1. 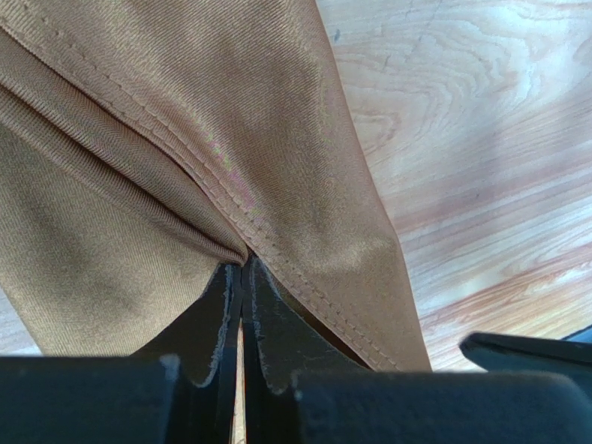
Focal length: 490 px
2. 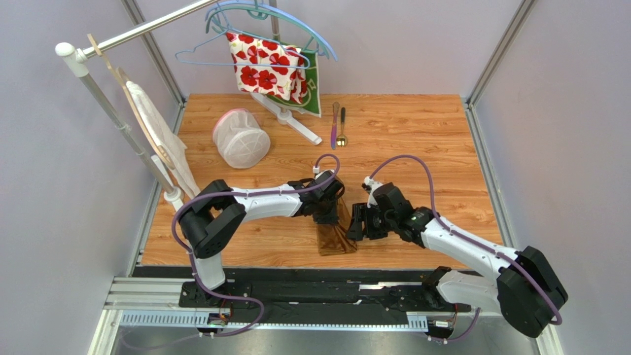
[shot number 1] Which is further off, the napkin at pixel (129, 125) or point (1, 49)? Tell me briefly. The more distant is the napkin at pixel (129, 125).
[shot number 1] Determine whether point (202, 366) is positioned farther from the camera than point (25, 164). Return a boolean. false
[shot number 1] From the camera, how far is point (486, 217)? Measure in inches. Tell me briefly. Its depth is about 8.3 inches.
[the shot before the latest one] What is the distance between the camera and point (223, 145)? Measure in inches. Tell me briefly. Its depth is about 5.3 inches.
